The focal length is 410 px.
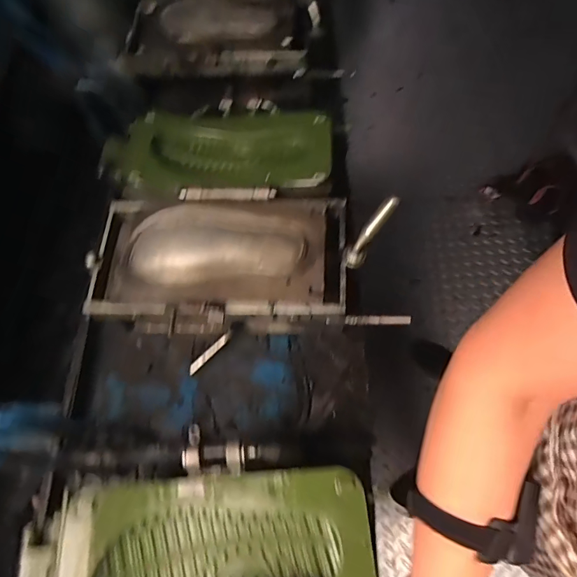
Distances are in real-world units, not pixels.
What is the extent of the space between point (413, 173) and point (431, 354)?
87.1 centimetres

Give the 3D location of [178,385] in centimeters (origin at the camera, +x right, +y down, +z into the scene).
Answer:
(-19.3, 17.0, 71.7)

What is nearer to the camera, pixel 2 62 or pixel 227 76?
pixel 227 76

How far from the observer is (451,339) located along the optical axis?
1396 millimetres

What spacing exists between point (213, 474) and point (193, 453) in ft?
0.123

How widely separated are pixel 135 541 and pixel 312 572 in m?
0.215

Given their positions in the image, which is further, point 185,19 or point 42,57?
point 42,57

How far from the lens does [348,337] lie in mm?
714

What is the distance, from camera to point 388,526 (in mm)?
1173

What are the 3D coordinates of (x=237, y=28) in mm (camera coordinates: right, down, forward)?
(-108, -554, 880)

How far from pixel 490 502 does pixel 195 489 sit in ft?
1.116

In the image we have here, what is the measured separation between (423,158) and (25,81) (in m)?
1.579

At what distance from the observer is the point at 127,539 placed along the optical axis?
1.634 feet

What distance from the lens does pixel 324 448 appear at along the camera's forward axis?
0.641m

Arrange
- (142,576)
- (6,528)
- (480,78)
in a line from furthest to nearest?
1. (480,78)
2. (6,528)
3. (142,576)

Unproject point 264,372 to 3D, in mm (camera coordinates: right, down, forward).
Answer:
(-41, 146, 714)

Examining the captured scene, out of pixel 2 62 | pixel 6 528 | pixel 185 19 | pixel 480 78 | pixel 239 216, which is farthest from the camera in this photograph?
pixel 480 78

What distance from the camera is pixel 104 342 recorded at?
2.636 ft

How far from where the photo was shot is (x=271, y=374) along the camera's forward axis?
2.337 ft

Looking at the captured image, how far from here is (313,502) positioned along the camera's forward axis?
0.481 meters

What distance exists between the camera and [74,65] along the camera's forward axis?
59.29 inches

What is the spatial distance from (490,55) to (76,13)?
1.843m

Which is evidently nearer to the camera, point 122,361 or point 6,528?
point 122,361
